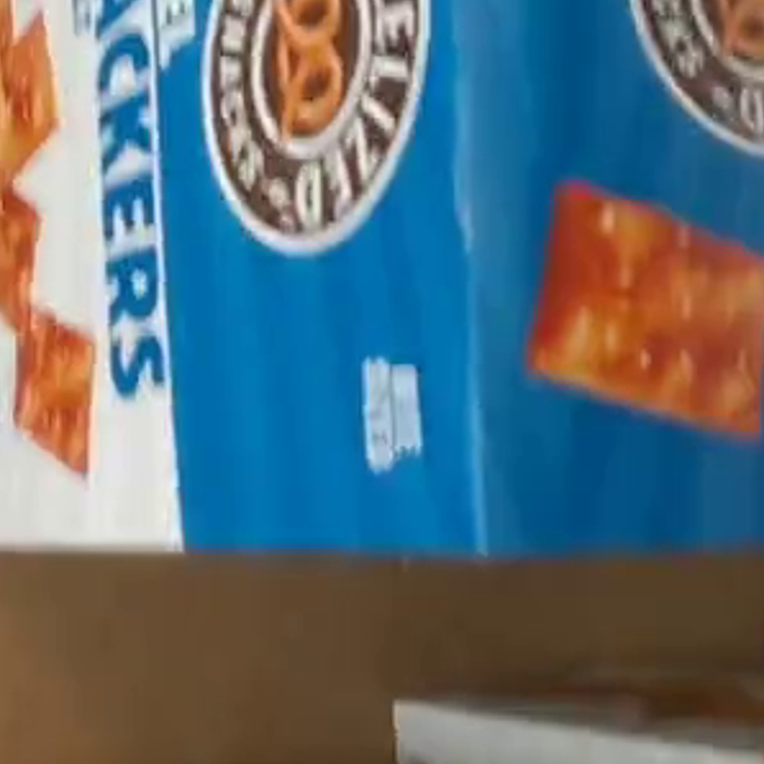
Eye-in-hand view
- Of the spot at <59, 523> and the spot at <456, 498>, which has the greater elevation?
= spot at <456, 498>
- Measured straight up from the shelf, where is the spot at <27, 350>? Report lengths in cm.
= 7
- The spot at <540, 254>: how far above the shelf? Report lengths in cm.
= 22
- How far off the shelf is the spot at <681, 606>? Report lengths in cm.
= 0
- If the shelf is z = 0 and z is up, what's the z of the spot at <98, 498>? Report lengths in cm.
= 10
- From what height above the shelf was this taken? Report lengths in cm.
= 36
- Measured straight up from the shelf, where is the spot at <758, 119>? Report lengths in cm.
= 22
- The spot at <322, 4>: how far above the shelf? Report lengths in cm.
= 18
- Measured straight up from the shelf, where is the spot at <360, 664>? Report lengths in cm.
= 0
